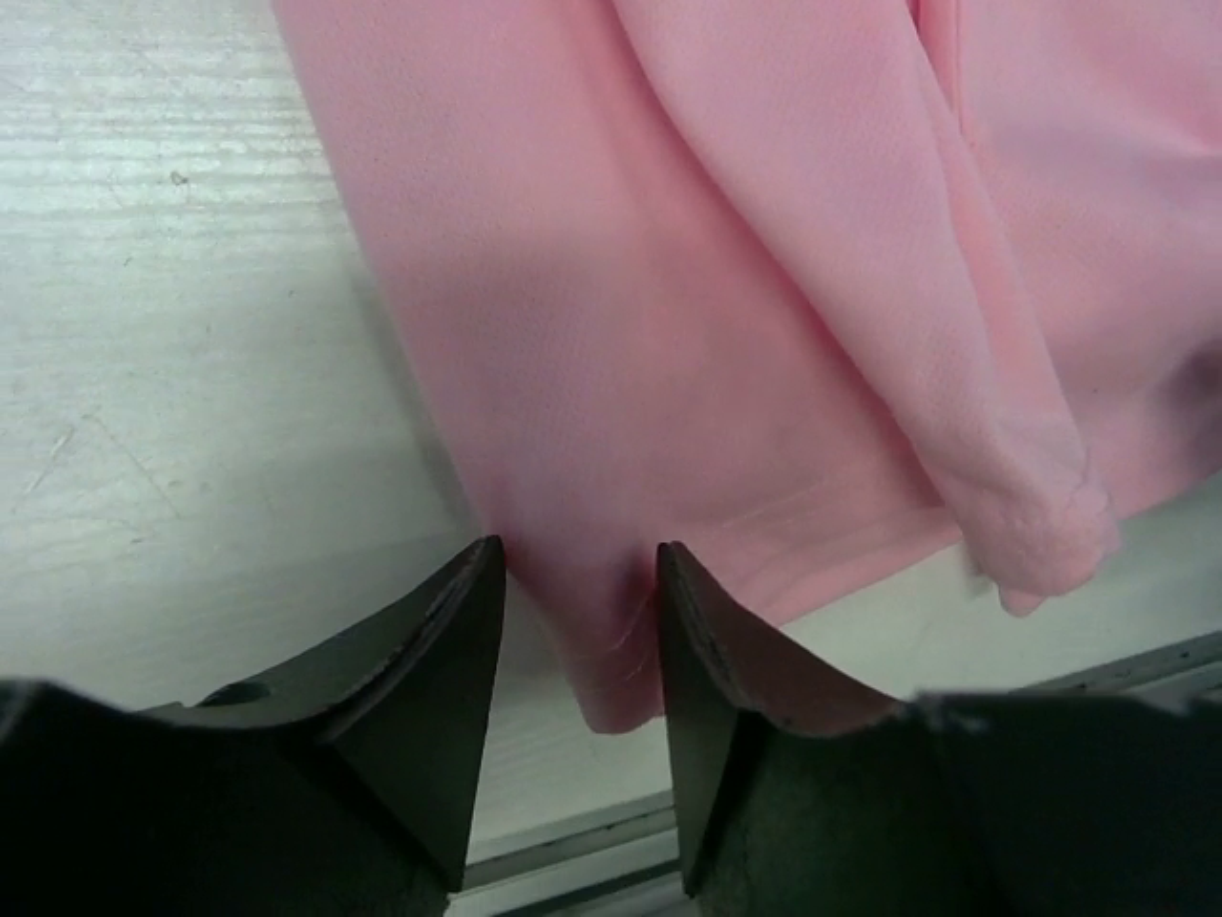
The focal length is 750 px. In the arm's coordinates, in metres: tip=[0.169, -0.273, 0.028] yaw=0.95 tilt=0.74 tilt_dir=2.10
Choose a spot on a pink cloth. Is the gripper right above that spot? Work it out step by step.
Pink cloth: pixel (821, 291)
Where the gripper would land: (572, 544)
Error right in the picture ≈ 0.046 m
Error up in the picture ≈ 0.050 m
Picture right, in the arm's axes = (cos(yaw), sin(yaw)) = (cos(0.95), sin(0.95)) = (0.582, 0.813)
Picture up, in the arm's axes = (-sin(yaw), cos(yaw)) = (-0.813, 0.582)
Move = error right × picture right + error up × picture up = 0.046 × (0.582, 0.813) + 0.050 × (-0.813, 0.582) = (-0.014, 0.066) m
Target = tip + move = (0.169, -0.273) + (-0.014, 0.066) = (0.155, -0.207) m
Distance to move = √((-0.014)² + 0.066²) = 0.067 m
Lined up (within 0.02 m)? 0.067 ≥ 0.02, so no
